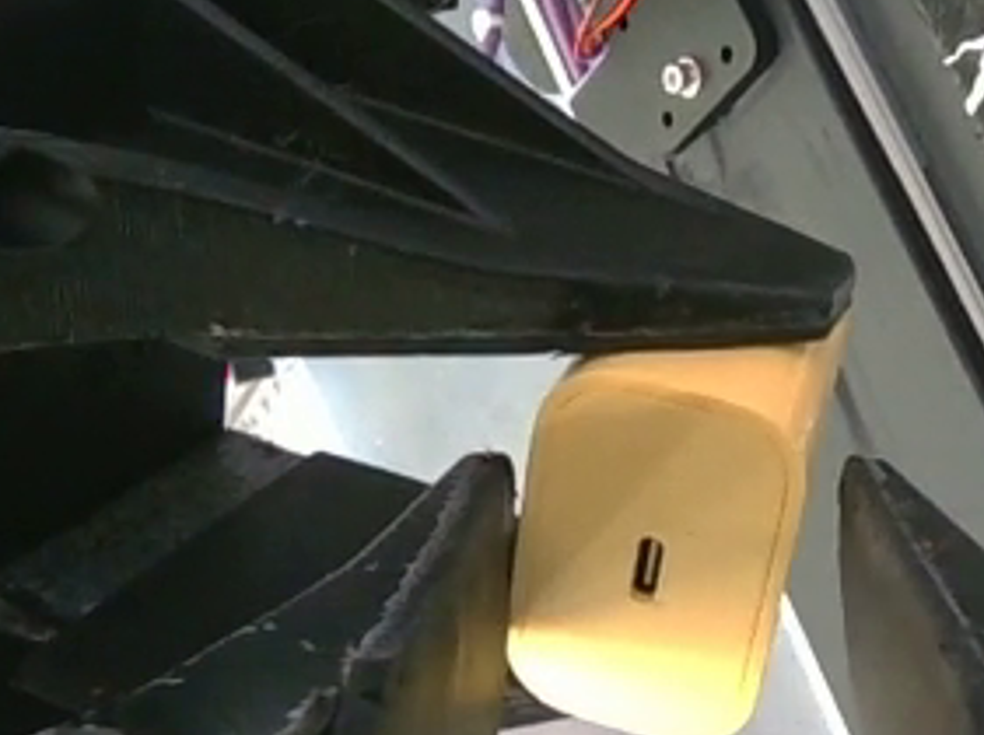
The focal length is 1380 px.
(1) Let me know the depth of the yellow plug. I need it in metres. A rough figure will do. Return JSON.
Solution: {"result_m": 0.13}
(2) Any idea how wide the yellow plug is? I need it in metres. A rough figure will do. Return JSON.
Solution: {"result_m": 0.03}
